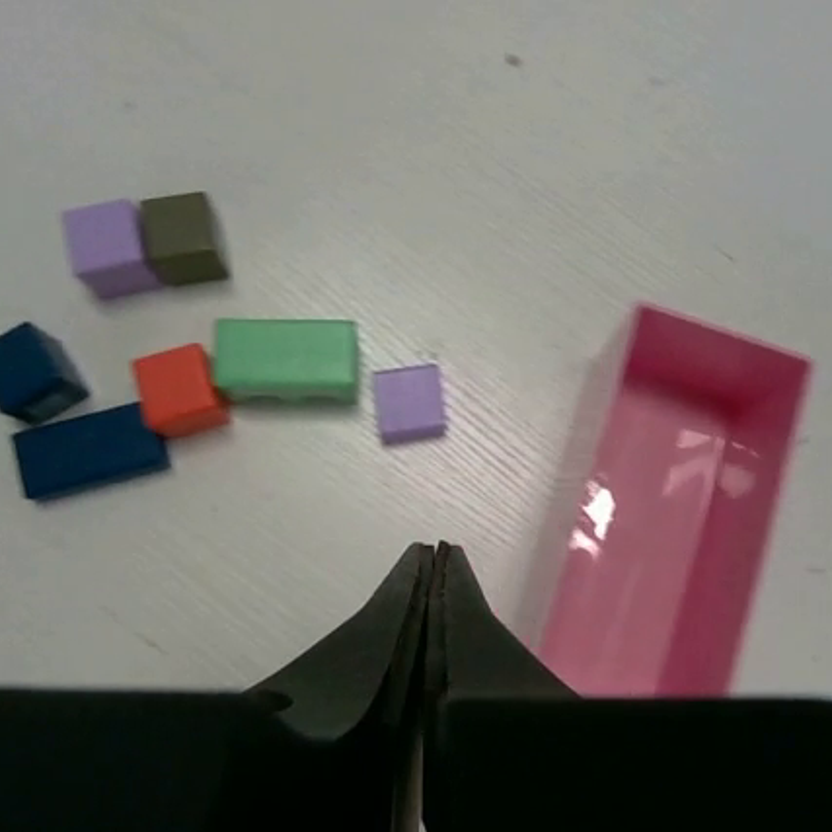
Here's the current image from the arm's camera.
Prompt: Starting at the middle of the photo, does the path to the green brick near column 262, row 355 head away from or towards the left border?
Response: towards

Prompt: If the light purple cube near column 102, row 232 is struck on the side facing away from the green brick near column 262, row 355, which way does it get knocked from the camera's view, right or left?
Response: right

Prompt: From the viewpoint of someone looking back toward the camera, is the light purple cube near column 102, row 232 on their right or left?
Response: right

